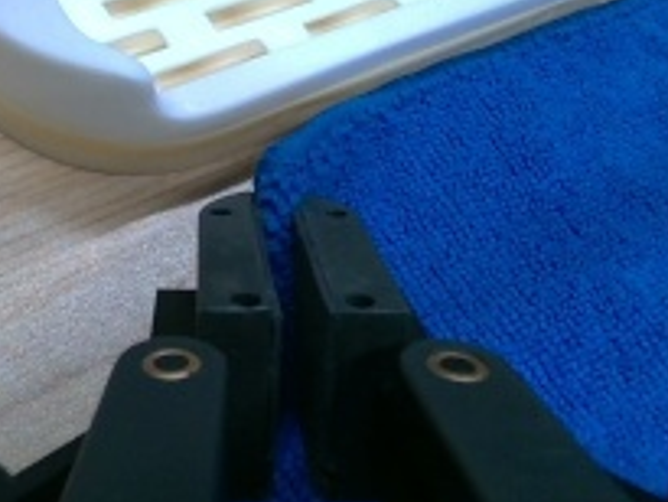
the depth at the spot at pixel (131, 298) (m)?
~0.106 meters.
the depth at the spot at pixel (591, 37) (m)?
~0.164 meters.
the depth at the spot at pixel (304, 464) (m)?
~0.088 meters.
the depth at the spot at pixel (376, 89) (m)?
~0.125 meters.
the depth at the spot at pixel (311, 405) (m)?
~0.086 meters.
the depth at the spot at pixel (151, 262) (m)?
~0.110 meters.
